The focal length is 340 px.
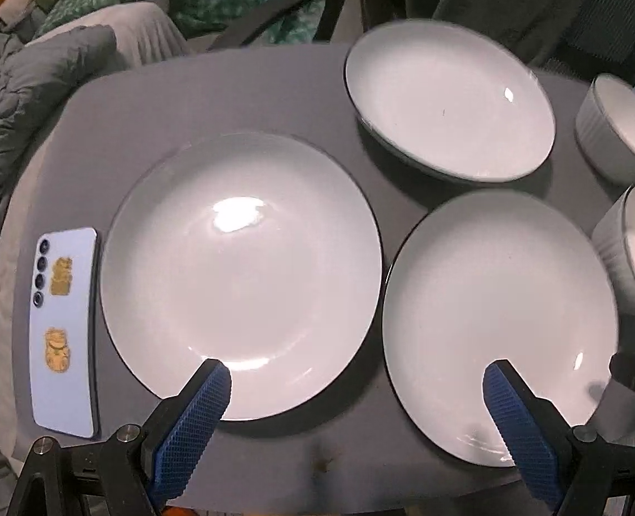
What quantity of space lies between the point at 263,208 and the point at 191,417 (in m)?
0.151

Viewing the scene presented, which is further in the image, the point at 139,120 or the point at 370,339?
the point at 139,120

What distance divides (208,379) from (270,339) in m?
0.099

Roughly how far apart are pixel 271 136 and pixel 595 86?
30.4 centimetres

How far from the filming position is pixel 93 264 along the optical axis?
206 millimetres

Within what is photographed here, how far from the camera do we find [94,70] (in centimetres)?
59.9

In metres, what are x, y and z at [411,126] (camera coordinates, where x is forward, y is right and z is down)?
(0.233, 0.068, -0.098)

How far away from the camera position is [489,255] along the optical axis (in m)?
0.203

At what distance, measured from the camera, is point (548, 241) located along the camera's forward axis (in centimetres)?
20.2

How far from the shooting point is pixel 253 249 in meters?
0.209

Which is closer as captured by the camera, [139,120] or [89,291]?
[89,291]

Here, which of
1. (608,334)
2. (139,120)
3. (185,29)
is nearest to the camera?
(608,334)

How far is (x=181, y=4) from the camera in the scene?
3.475 feet

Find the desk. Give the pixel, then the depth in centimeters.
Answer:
[224,99], 24.5 centimeters

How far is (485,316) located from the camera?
19.4 cm

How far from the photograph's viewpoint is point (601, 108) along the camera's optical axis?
19.4 cm

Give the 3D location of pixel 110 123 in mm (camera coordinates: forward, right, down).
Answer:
(243, -186, -118)

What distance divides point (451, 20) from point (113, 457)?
0.646m
